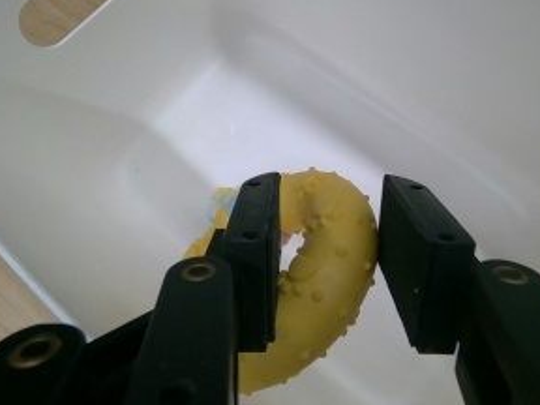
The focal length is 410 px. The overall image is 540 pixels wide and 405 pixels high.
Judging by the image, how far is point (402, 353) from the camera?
22.0 centimetres

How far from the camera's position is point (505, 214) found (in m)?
0.227

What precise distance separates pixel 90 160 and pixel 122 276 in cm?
7.4

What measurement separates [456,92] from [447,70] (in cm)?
1.4

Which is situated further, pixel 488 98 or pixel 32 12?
pixel 32 12

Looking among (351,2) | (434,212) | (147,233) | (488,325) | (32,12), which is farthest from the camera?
(32,12)

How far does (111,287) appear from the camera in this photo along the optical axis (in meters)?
0.251

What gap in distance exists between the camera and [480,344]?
6.5 cm

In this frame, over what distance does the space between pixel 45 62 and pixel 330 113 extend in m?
0.159

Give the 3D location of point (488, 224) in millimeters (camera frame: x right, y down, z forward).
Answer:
(128, 13, 231)

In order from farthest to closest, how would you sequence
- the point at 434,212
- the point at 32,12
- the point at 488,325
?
the point at 32,12, the point at 434,212, the point at 488,325

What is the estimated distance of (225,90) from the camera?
10.98 inches

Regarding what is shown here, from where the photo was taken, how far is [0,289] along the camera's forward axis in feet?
0.853

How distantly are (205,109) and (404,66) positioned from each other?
0.131 metres

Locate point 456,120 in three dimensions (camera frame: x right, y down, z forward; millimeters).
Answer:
(106, -47, 225)

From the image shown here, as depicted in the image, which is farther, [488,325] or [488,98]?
[488,98]

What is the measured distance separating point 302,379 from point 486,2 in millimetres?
203

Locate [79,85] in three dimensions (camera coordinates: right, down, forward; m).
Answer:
(-0.101, -0.063, 0.223)

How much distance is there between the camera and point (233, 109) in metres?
0.274

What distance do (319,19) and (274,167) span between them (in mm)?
94

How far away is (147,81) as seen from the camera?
0.256m

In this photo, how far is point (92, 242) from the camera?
261 mm

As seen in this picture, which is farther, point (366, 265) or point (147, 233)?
point (147, 233)
